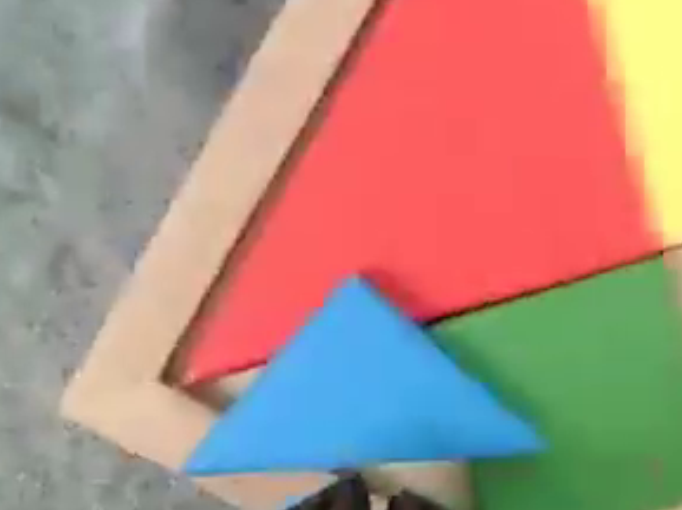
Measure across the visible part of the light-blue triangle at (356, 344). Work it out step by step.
True size ≈ 2.5 cm
Edges: (351, 277), (366, 465)
Size in pixels = √((366 - 351)² + (465 - 277)²) = 189 px
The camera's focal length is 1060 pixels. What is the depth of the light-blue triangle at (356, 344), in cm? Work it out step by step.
Depth = focal length · true size / size in pixels = 1060 · 2.5 / 189 = 14.0 cm
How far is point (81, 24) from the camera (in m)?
0.146
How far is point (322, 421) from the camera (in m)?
0.142
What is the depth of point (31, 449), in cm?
14.9
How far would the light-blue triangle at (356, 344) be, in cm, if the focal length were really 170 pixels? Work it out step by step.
Depth = focal length · true size / size in pixels = 170 · 2.5 / 189 = 2.2 cm
